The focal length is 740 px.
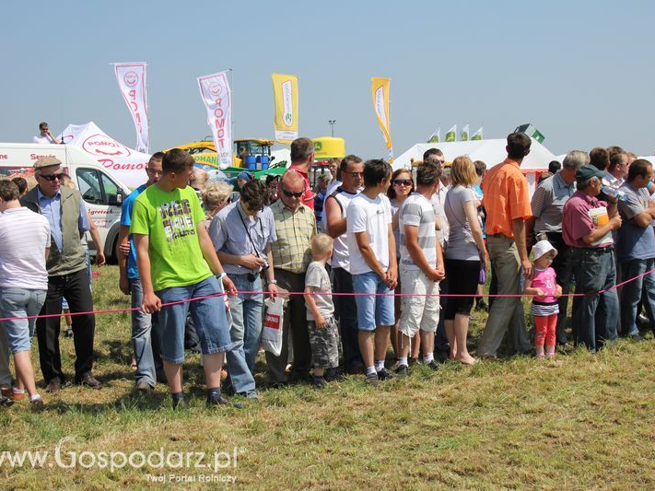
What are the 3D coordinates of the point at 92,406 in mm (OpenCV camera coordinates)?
(-1809, 1241, 5747)

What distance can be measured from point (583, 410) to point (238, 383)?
2586 mm

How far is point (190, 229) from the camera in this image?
5420 mm

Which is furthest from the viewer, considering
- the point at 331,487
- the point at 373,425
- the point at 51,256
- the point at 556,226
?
the point at 556,226

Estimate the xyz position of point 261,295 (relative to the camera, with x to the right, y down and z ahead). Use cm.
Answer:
(-55, 42, 621)

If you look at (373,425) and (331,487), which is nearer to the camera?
(331,487)

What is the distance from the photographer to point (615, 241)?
766cm

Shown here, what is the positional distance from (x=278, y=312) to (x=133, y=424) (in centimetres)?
159

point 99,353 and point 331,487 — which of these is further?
point 99,353

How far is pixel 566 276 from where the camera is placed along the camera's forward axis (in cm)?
732

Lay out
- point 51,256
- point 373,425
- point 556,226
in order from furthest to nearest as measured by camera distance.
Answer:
point 556,226
point 51,256
point 373,425

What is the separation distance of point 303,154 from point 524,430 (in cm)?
309

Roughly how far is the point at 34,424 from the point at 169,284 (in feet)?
4.40

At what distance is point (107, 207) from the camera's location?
1467cm

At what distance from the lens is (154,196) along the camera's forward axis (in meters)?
5.32

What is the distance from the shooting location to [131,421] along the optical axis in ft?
16.9

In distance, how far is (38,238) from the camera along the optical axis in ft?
19.3

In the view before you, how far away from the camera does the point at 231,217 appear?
6069 mm

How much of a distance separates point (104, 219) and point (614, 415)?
11.5 m

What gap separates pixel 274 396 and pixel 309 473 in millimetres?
1595

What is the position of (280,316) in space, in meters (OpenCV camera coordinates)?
(-0.39, 0.59, 6.20)

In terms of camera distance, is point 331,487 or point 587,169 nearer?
point 331,487

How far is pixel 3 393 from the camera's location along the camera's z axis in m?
6.20
